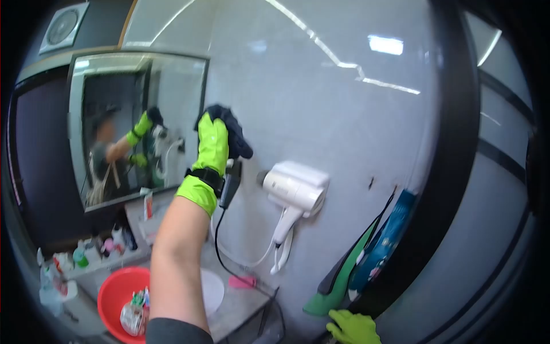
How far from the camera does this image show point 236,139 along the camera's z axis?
37.5cm

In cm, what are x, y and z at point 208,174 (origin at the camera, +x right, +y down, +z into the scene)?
(-11.6, 0.8, 31.6)

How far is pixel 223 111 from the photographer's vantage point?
0.403 meters

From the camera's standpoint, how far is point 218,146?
34.4 cm

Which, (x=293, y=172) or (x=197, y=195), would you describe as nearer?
(x=197, y=195)

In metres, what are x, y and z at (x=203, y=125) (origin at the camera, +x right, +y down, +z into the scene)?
(-0.150, -0.099, 0.361)

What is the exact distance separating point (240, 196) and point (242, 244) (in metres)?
0.192

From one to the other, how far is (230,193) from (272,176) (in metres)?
0.132

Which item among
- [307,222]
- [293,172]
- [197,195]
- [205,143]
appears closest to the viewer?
[197,195]

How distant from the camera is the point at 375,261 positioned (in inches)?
11.77

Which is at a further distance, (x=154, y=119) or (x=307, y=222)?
(x=154, y=119)

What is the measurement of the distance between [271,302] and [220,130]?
0.831 m

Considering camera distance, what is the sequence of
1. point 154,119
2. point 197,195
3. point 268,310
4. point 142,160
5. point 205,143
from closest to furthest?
point 197,195
point 205,143
point 268,310
point 154,119
point 142,160

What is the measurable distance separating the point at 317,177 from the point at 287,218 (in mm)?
133

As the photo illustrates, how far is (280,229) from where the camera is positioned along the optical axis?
0.455 meters

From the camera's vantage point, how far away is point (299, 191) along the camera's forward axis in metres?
0.398

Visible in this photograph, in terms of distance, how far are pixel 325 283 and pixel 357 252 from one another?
0.142 meters

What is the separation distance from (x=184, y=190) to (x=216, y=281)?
63.1 centimetres

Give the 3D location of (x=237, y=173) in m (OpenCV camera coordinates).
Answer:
(-0.120, 0.011, 0.629)

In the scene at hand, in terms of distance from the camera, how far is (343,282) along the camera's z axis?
0.385 m

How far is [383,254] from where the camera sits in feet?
0.964

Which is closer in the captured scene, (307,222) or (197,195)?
(197,195)

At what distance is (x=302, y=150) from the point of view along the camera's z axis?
0.462 m
